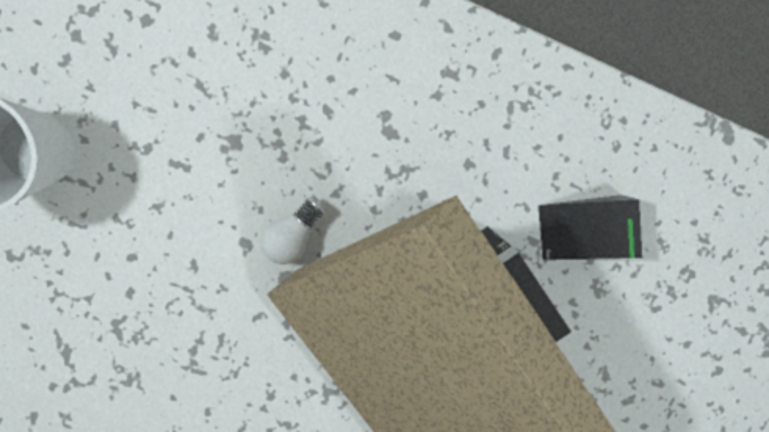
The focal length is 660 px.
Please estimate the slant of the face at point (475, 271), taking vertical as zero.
49 degrees
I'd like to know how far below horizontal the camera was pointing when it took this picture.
82 degrees
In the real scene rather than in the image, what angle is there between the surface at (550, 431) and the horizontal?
49 degrees
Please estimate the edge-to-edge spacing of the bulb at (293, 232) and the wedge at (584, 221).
0.160 meters
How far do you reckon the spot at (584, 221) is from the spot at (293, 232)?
0.213 meters
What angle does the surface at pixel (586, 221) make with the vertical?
62 degrees
